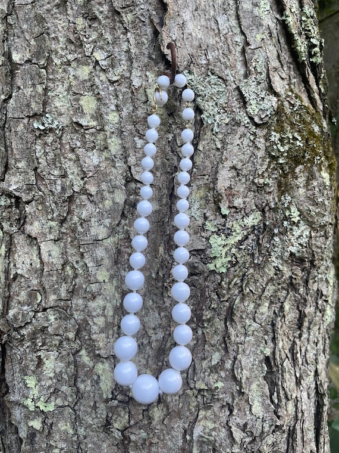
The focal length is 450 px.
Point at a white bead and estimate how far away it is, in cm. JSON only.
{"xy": [145, 389], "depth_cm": 29.5}
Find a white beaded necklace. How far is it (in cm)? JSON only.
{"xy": [138, 260], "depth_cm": 31.1}
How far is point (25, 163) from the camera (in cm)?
30.6
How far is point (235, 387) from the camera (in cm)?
30.7
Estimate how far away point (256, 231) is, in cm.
31.9
